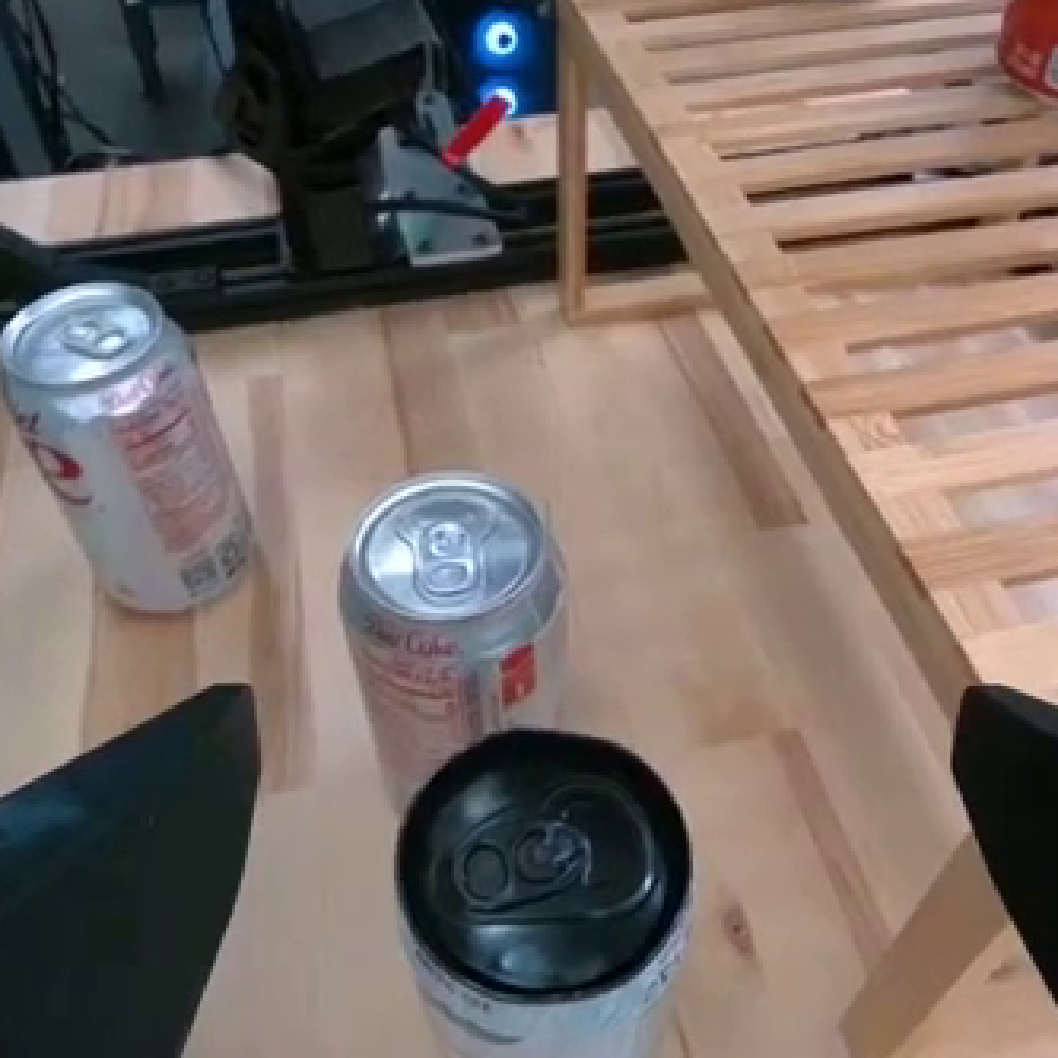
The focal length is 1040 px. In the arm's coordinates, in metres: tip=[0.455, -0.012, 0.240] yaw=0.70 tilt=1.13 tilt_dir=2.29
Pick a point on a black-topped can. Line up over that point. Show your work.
Black-topped can: pixel (544, 907)
Where the gripper would land: below the image
Error right in the image ≈ -0.014 m
Error up in the image ≈ 0.022 m
Image right, in the arm's axes = (cos(yaw), sin(yaw)) = (cos(0.70), sin(0.70)) = (0.765, 0.644)
Image up, in the arm's axes = (-sin(yaw), cos(yaw)) = (-0.644, 0.765)
Move = error right × image right + error up × image up = -0.014 × (0.765, 0.644) + 0.022 × (-0.644, 0.765) = (-0.025, 0.008) m
New position = tip + move = (0.455, -0.012) + (-0.025, 0.008) = (0.430, -0.004) m
Distance to move = √((-0.025)² + 0.008²) = 0.026 m
Lined up before moving (within 0.02 m)? 0.026 ≥ 0.02, so no
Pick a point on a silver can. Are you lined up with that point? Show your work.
Silver can: pixel (452, 637)
Where the gripper would land: below the image
Error right in the image ≈ -0.039 m
Error up in the image ≈ 0.114 m
Image right, in the arm's axes = (cos(yaw), sin(yaw)) = (cos(0.70), sin(0.70)) = (0.765, 0.644)
Image up, in the arm's axes = (-sin(yaw), cos(yaw)) = (-0.644, 0.765)
Move = error right × image right + error up × image up = -0.039 × (0.765, 0.644) + 0.114 × (-0.644, 0.765) = (-0.103, 0.062) m
New position = tip + move = (0.455, -0.012) + (-0.103, 0.062) = (0.352, 0.050) m
Distance to move = √((-0.103)² + 0.062²) = 0.120 m
Lined up (within 0.02 m)? 0.120 ≥ 0.02, so no
